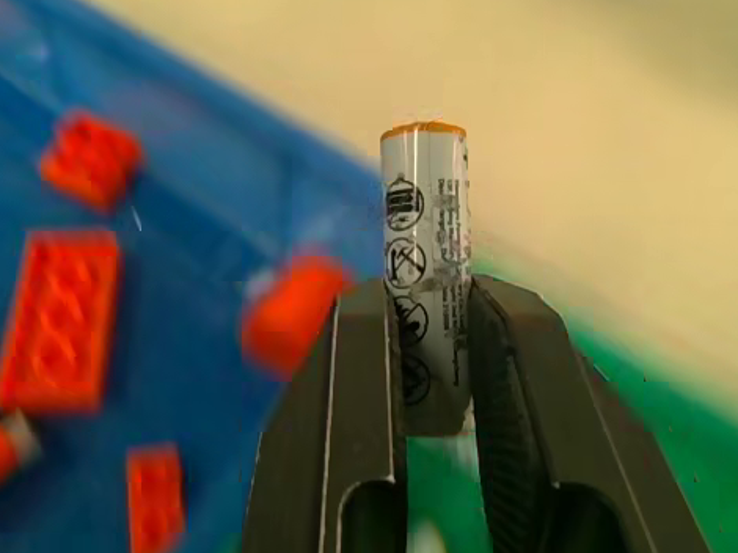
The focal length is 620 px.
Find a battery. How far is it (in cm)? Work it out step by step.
Location: (424, 154)
Edges: (423, 123), (434, 436)
Size in pixels = √((434 − 423)² + (436 − 123)²) = 313 px
Real size ≈ 4.6 cm
Distance = focal length × real size ÷ size in pixels = 620 × 4.6 ÷ 313 = 9.1 cm
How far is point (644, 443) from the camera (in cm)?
6.2
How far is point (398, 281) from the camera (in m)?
0.092
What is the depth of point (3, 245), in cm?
23.0
